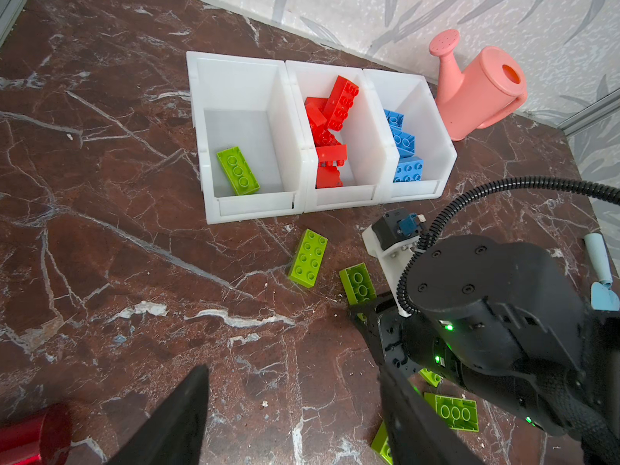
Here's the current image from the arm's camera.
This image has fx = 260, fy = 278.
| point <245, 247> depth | 32.6 centimeters |
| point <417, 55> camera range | 57.2 centimeters |
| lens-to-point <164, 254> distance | 29.0 centimeters |
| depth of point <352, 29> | 51.9 centimeters |
